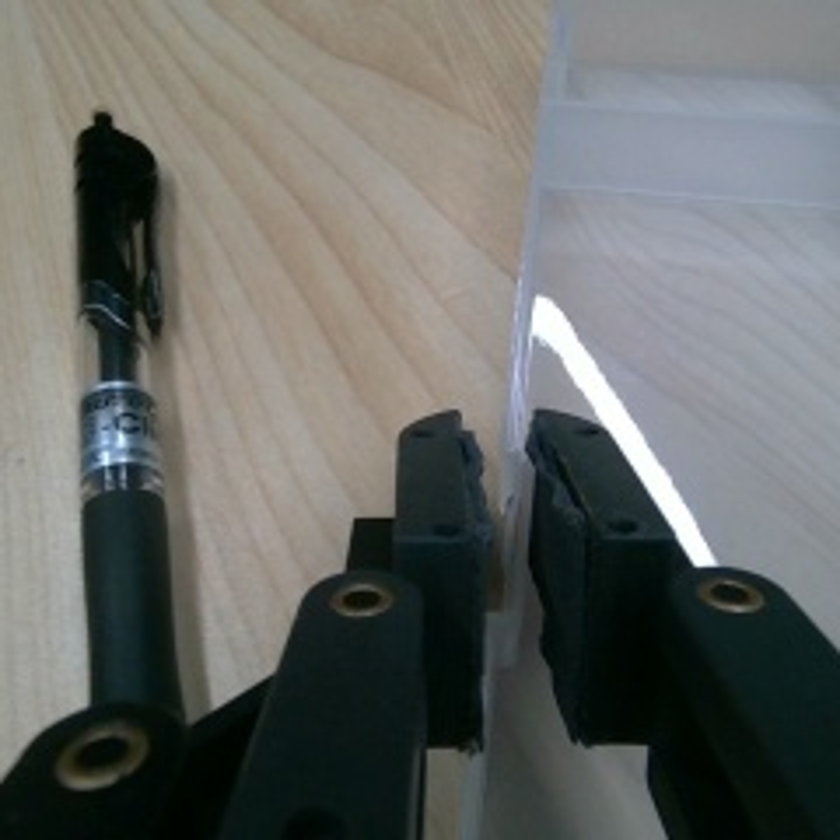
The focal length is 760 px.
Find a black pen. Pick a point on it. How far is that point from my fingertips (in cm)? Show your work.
Where the fingertips would meet: at (492, 478), depth ≈ 11.2 cm
Black pen: at (127, 554), depth ≈ 10.8 cm
Ahead = object depth - fingertip depth = 10.8 - 11.2 = -0.4 cm
Right of the fingertips ≈ -5.2 cm
Down from the fingertips ≈ 1.1 cm
Distance = sqrt(ahead^2 + right^2 + down^2) = sqrt((-0.4)^2 + (-5.2)^2 + 1.1^2) = 5.3 cm
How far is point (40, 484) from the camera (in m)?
0.12
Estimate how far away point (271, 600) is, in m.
0.11
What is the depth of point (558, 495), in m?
0.08
